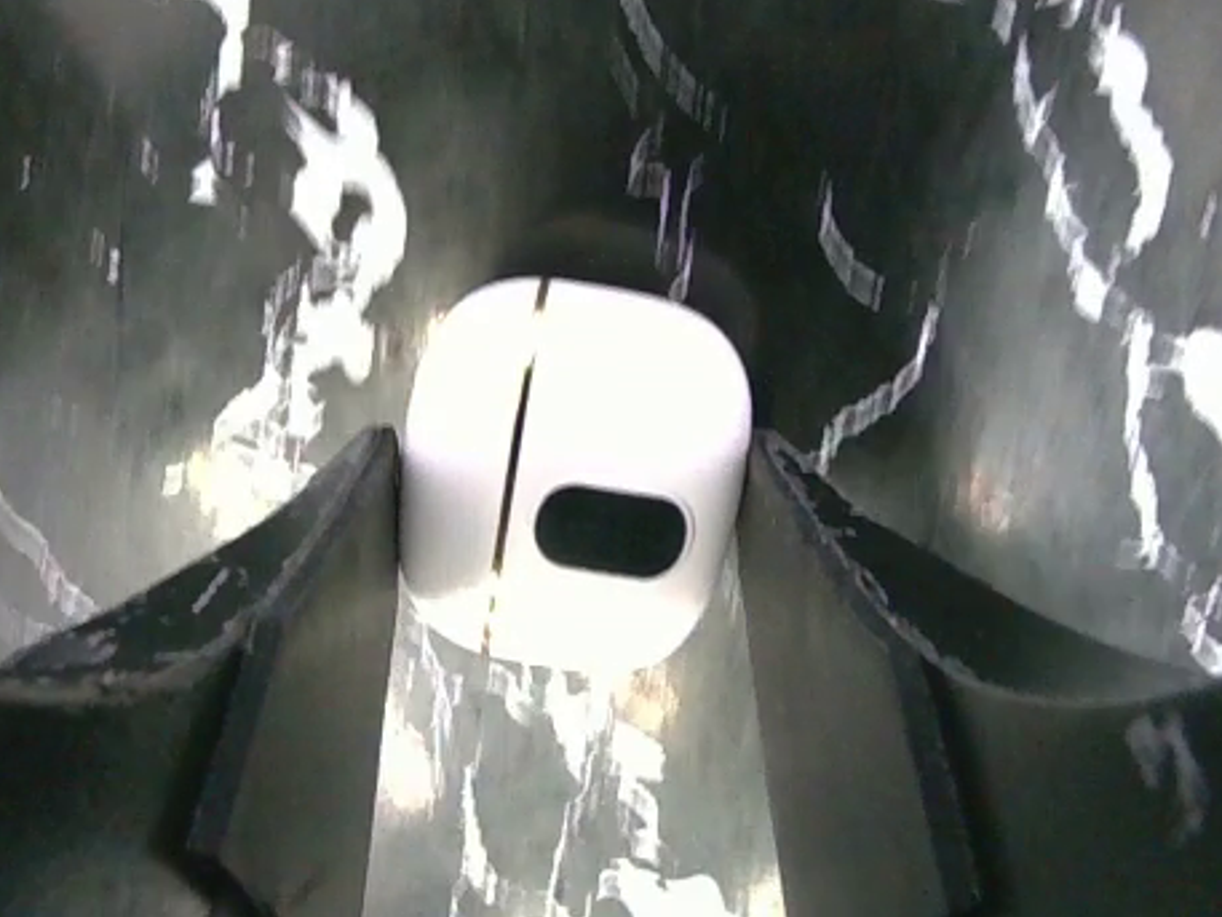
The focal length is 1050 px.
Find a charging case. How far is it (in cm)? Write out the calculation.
Position in the image: (578, 429)
Edge pixels: (538, 665), (601, 288)
Span in pixels = sqrt((601 - 538)^2 + (665 - 288)^2) = 382 px
Real span ≈ 5.1 cm
Distance = focal length * real span / span in pixels = 1050 * 5.1 / 382 = 14.0 cm
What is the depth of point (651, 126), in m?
0.141
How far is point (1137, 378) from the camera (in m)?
0.140
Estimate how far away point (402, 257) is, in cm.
15.4
